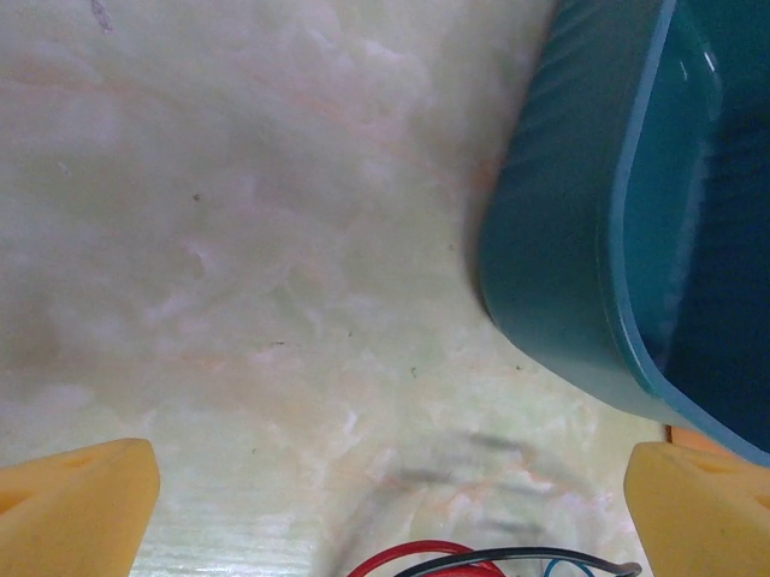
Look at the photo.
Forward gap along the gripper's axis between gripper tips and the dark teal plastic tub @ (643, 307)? Roughly 5.4 inches ahead of the tips.
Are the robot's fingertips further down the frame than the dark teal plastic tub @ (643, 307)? Yes.
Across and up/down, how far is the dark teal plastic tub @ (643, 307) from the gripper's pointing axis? It's 5.0 inches to the right and 2.0 inches down in the gripper's frame.
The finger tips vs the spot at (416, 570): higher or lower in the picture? In the picture, the finger tips appear higher than the spot at (416, 570).
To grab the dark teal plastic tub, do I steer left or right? Going by the photo, right.
